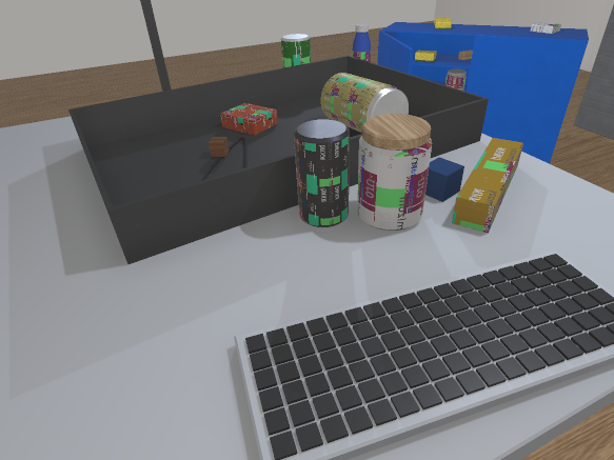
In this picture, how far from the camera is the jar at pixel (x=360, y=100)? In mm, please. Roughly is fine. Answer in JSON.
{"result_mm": 681}
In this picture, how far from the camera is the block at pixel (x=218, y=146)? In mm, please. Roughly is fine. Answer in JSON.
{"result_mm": 696}
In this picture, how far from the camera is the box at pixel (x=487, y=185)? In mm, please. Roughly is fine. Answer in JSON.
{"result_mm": 523}
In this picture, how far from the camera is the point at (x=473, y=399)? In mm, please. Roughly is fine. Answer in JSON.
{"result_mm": 316}
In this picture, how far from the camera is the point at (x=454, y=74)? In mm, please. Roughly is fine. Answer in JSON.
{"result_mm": 1885}
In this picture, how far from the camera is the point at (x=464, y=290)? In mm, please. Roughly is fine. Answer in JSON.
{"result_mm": 408}
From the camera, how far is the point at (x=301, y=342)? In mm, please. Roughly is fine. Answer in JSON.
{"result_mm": 365}
